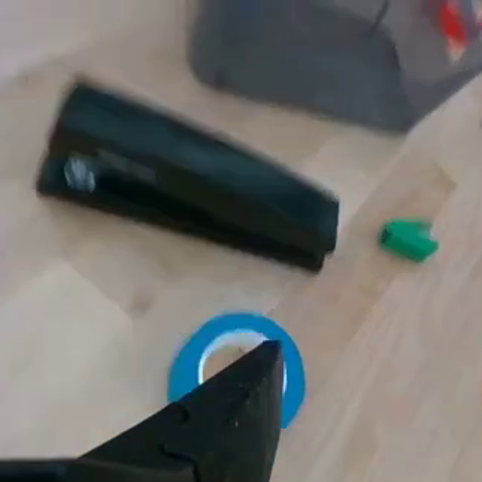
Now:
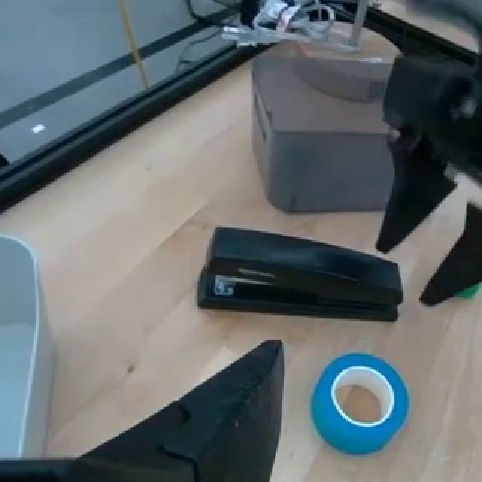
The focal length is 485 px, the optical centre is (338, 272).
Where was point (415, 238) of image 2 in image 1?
[373, 165]
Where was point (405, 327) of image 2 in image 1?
[328, 284]
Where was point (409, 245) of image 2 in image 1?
[362, 174]
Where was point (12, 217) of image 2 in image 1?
out of view
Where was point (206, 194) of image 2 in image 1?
[98, 27]
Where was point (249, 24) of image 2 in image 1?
out of view
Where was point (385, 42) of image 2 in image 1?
out of view
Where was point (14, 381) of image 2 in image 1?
out of view
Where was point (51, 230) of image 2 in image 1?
out of view
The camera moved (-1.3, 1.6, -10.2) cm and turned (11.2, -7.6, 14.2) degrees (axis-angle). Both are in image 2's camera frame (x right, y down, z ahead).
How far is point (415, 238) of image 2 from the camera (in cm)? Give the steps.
Same point in image 1: (373, 165)
Lens distortion: small
Without the rotation = (373, 165) rotated by (-11.2, 7.6, -14.2) degrees = (421, 247)
Disparity in y = 247 - 238 = 9 px, too small to triangulate
Depth: about 46.1 cm
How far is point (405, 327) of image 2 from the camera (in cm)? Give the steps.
Same point in image 1: (328, 284)
Lens distortion: small
Without the rotation = (328, 284) rotated by (-11.2, 7.6, -14.2) degrees = (408, 374)
Disparity in y = 374 - 327 = 47 px
Pixels from centre = 374 - 272 = 102 px
Depth = (focal length * move down - pixels from centre * move ahead) / disparity = (485 * 1.6 - 102 * (-10.2)) / 47 = (776 - (-1040.4)) / 47 = 1816.4 / 47 = 38.6 cm
